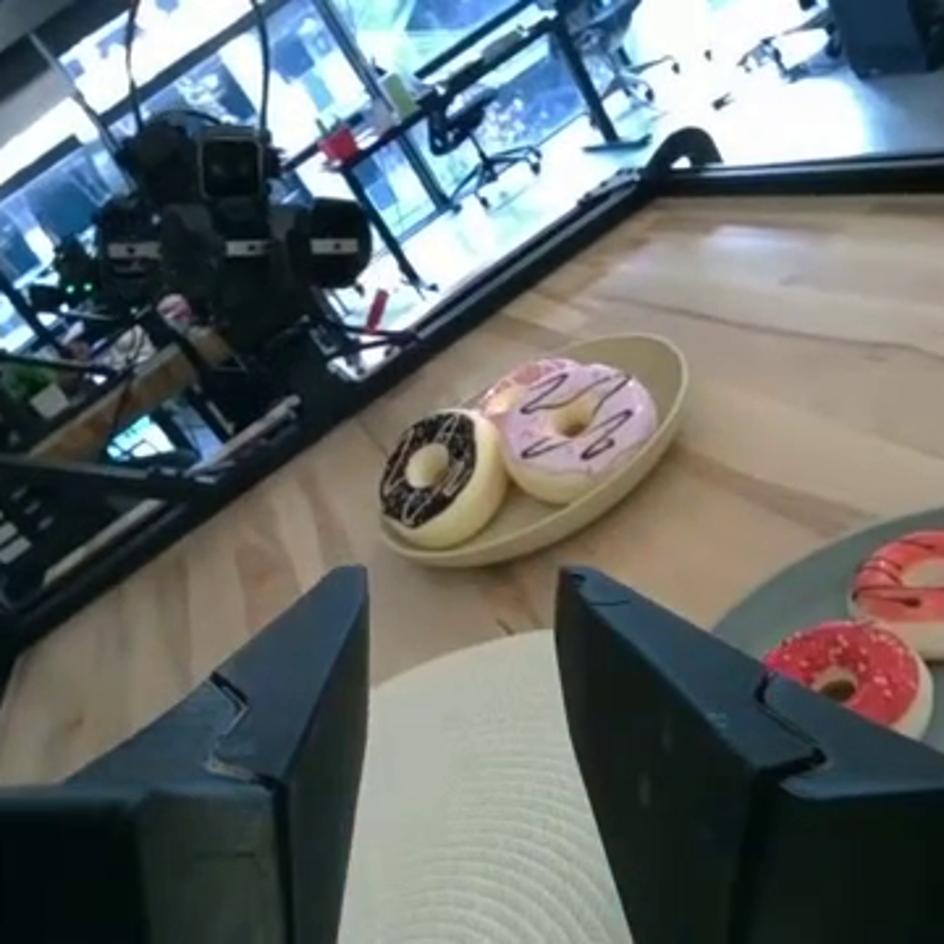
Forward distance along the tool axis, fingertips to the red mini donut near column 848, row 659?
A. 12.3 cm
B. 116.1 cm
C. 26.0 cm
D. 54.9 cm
A
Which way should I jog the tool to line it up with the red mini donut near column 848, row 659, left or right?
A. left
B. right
B
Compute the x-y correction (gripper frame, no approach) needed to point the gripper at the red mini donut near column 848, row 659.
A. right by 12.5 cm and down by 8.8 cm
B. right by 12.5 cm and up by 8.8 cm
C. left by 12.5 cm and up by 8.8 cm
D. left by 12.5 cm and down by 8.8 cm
A
